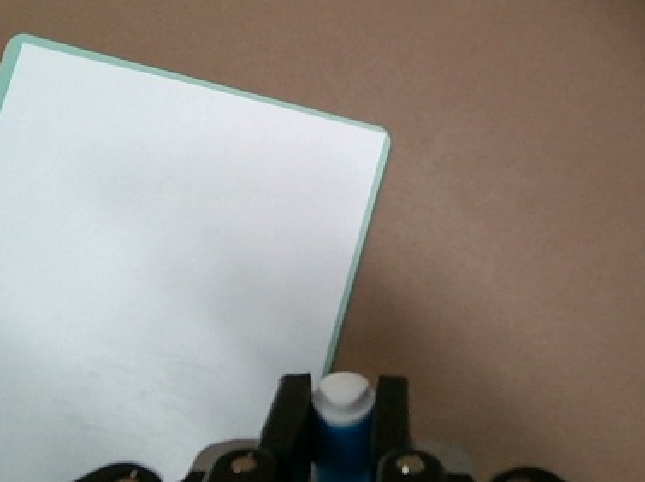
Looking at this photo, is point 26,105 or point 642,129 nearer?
point 642,129

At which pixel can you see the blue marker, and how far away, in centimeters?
(339,477), 15.4 centimeters

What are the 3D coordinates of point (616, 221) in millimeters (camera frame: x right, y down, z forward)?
(159, -10, 343)

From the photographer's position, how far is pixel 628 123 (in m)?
0.34

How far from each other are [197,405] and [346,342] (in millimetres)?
84

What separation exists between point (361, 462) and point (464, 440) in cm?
21.6

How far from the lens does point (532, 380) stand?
34.7cm

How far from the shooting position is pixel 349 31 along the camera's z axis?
36.1 centimetres

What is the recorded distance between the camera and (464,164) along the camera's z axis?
1.158ft

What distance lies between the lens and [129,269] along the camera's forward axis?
37.0 centimetres

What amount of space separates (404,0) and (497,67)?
0.06 meters

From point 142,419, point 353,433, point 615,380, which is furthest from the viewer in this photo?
point 142,419

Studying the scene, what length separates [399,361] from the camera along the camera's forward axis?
35.5 centimetres

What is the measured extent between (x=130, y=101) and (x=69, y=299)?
0.11 meters

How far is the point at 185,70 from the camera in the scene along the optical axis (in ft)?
1.22

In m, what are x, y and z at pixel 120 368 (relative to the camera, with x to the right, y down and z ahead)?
(-0.105, 0.066, 0.369)

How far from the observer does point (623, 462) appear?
13.43 inches

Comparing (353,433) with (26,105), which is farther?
(26,105)
